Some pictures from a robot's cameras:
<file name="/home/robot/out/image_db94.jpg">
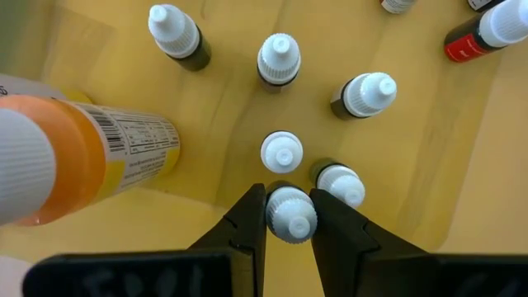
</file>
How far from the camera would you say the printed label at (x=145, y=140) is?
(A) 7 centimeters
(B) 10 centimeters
(B) 10 centimeters
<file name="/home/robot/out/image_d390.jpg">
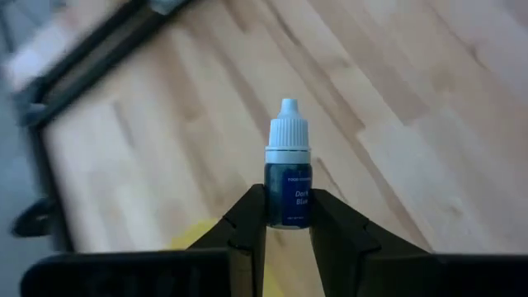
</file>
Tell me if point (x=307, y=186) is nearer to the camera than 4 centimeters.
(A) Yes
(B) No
(B) No
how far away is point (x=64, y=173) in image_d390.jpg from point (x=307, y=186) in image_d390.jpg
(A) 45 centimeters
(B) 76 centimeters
(A) 45 centimeters
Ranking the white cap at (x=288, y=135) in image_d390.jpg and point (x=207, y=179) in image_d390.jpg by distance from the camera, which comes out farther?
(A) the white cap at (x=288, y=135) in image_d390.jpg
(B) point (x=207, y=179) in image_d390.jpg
(B) point (x=207, y=179) in image_d390.jpg
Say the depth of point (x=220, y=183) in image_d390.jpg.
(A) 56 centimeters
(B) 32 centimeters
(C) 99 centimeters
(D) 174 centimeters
(B) 32 centimeters
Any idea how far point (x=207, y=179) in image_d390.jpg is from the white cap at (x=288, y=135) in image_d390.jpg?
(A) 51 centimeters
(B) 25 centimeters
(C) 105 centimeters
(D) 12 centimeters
(B) 25 centimeters
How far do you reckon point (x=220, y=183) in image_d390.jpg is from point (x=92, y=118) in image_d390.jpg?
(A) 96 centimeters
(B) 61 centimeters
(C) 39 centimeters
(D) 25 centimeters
(D) 25 centimeters
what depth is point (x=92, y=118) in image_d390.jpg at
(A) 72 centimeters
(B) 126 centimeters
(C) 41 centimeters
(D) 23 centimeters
(C) 41 centimeters
